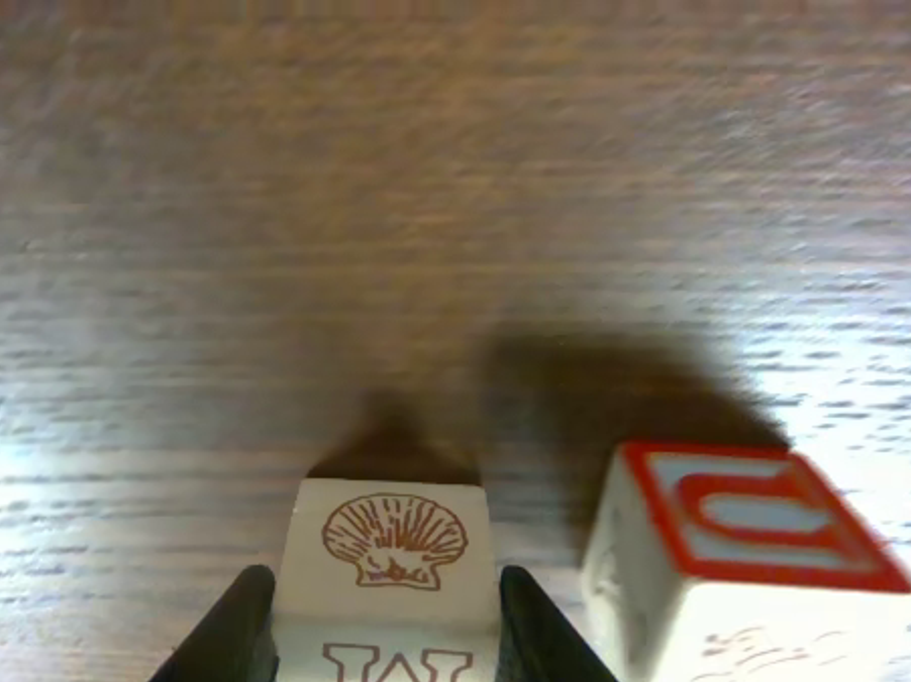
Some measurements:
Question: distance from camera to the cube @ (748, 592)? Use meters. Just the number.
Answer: 0.078

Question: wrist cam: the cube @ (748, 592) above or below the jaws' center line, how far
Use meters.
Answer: up: 0.014

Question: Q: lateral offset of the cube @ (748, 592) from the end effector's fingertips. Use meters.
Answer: right: 0.044

